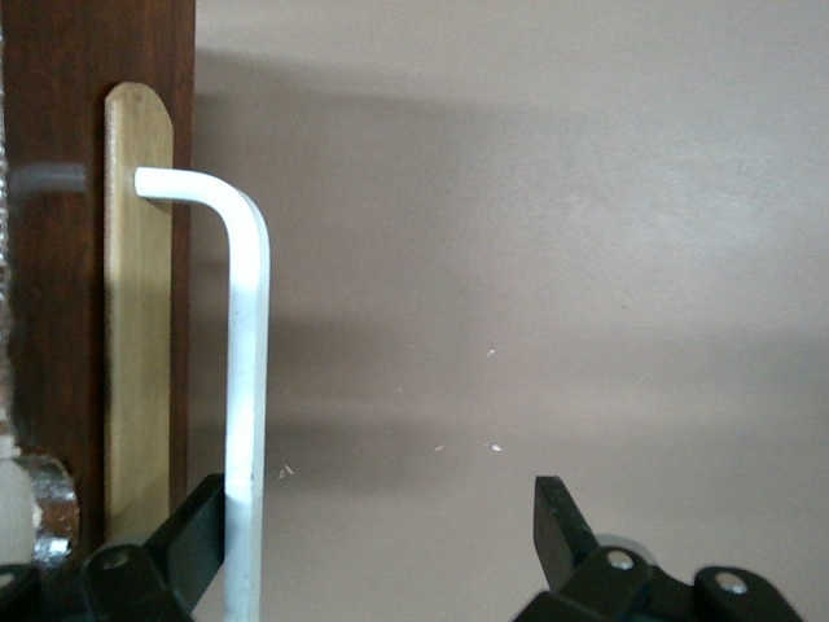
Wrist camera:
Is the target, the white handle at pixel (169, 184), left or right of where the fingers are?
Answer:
Left
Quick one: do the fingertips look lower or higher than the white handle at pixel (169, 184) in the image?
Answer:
Lower
